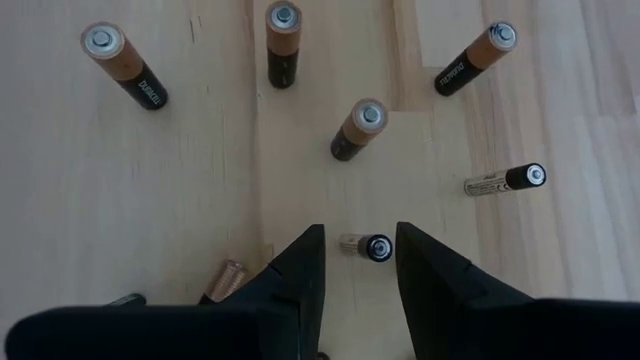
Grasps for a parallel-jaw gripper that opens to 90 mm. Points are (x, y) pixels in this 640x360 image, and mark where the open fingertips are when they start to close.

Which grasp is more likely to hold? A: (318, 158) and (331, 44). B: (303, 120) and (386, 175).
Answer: B

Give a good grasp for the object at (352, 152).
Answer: [[320, 113], [381, 165]]

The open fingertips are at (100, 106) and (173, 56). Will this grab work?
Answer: Yes

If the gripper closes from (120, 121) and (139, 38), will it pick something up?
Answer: Yes

